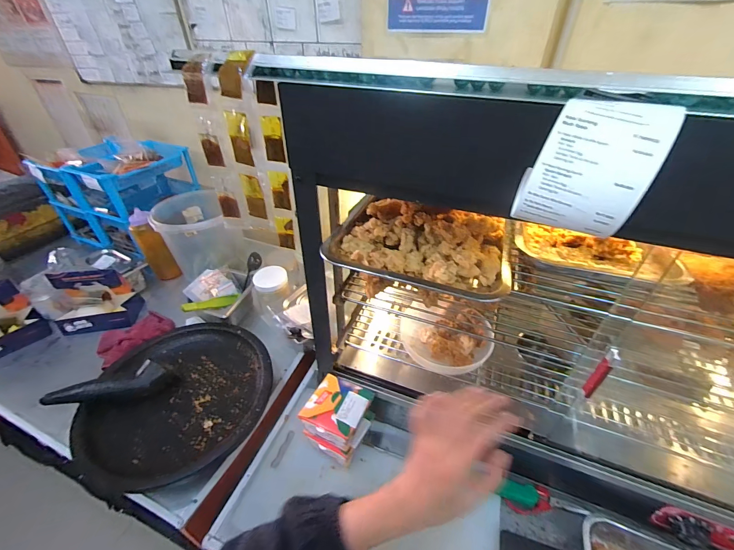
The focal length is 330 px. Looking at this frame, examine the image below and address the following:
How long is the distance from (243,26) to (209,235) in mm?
589

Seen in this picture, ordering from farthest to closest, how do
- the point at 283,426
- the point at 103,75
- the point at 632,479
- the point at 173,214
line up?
the point at 103,75 → the point at 173,214 → the point at 283,426 → the point at 632,479

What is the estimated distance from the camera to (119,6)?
1.003m

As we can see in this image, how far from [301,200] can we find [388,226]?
0.133m

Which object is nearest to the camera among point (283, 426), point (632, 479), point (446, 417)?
point (446, 417)

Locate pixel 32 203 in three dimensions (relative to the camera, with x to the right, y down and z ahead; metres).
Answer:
(-1.616, -0.346, 1.581)

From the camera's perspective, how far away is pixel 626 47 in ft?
2.183

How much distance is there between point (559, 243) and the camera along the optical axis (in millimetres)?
513

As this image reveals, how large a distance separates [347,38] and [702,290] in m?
0.874

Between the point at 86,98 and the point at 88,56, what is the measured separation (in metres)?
0.206

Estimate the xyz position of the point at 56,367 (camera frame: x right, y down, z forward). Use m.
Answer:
(-0.816, 0.243, 0.859)

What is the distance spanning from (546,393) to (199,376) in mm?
733

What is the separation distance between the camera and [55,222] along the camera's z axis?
1151 mm

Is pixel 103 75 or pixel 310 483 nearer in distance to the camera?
pixel 310 483

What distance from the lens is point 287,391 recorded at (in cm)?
77.2

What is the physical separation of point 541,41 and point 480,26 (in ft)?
0.392

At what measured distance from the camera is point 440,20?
26.24 inches

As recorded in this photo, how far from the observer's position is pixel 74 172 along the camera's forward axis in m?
0.932

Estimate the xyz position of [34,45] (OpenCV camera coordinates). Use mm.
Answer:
(-1278, -882, 1260)

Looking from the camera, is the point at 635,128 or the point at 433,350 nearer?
the point at 635,128

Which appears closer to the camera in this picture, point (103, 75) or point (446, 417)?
point (446, 417)

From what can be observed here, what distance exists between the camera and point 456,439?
31.1cm

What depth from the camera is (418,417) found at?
35.0cm
